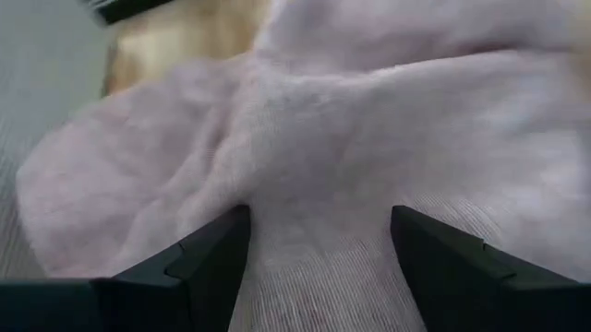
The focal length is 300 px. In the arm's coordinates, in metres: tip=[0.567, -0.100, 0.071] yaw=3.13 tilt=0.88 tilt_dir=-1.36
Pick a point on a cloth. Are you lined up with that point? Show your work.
Cloth: at (314, 212)
Going straight down, the gripper lands at: (328, 226)
Error right in the image: about -0.004 m
Error up in the image: about 0.005 m
Image right, in the arm's axes = (cos(yaw), sin(yaw)) = (cos(3.13), sin(3.13)) = (-1.000, 0.012)
Image up, in the arm's axes = (-sin(yaw), cos(yaw)) = (-0.012, -1.000)
Move = error right * image right + error up * image up = -0.004 * (-1.000, 0.012) + 0.005 * (-0.012, -1.000) = (0.004, -0.005) m
Goal = tip + move = (0.567, -0.100) + (0.004, -0.005) = (0.571, -0.105) m
Length of the move = sqrt(0.004^2 + (-0.005)^2) = 0.006 m
Lined up (within 0.02 m)? 0.006 < 0.02, so yes
